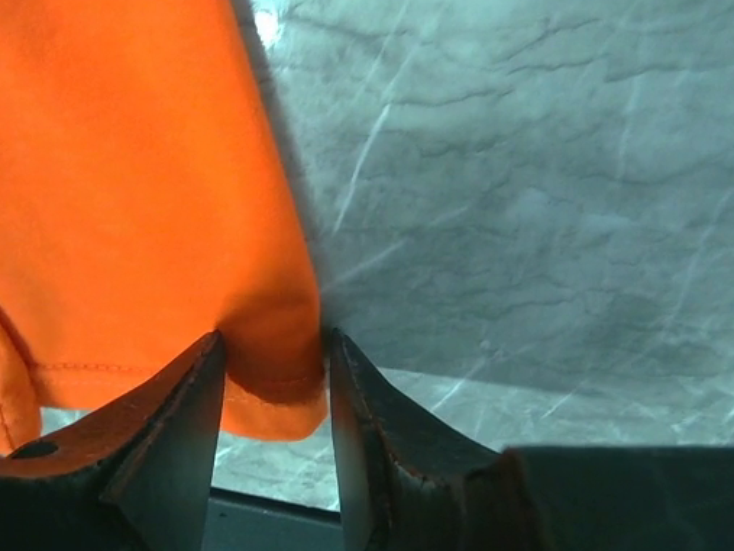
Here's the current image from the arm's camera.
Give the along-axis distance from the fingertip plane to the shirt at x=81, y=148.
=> 1.9 cm
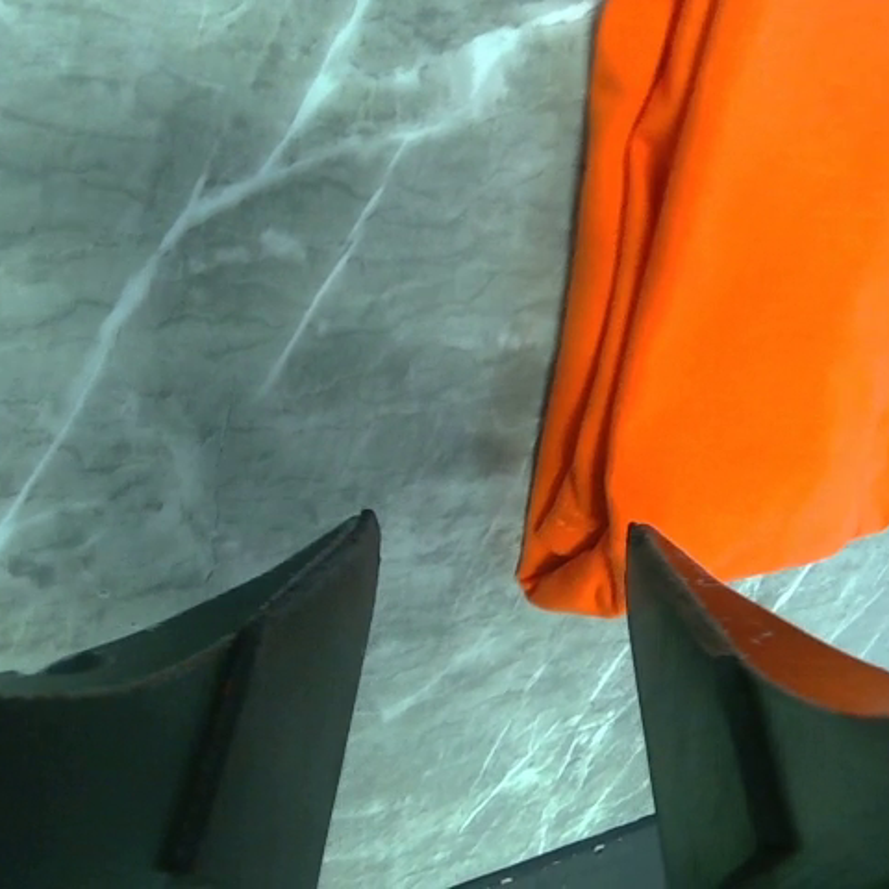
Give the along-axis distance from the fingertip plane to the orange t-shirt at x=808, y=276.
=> 7.4 cm
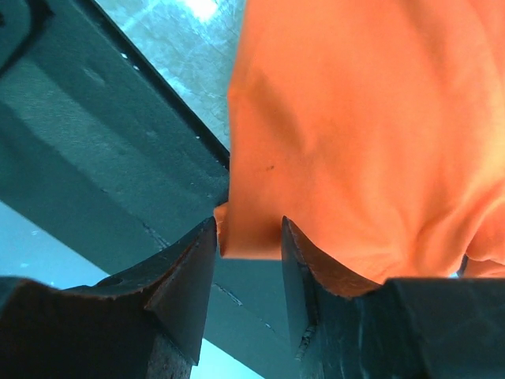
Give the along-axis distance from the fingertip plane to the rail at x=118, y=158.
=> 3.0 cm
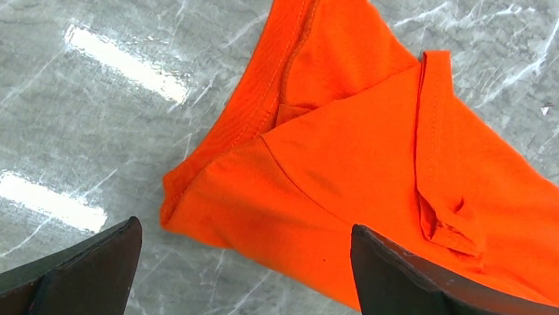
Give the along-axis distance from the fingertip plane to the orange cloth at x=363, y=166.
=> 9.5 cm
